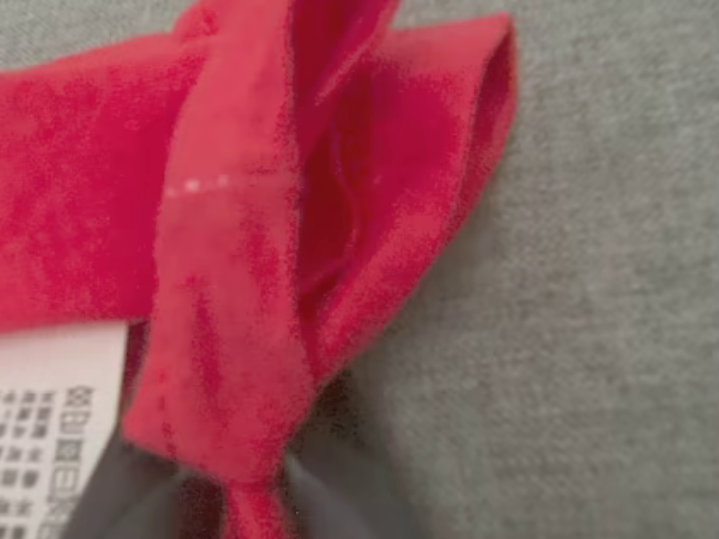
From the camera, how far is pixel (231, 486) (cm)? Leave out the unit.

7.7

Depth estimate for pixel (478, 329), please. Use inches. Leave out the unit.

3.7

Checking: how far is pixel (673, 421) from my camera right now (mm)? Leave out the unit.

84

